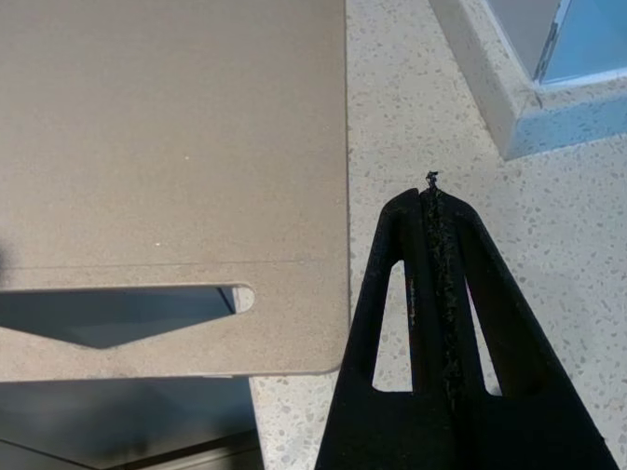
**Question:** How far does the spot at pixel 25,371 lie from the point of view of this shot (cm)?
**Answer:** 31.8

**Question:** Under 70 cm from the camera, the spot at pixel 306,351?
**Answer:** Yes

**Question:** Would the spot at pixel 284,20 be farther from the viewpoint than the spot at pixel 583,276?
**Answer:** Yes

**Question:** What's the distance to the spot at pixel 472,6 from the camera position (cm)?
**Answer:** 34.5

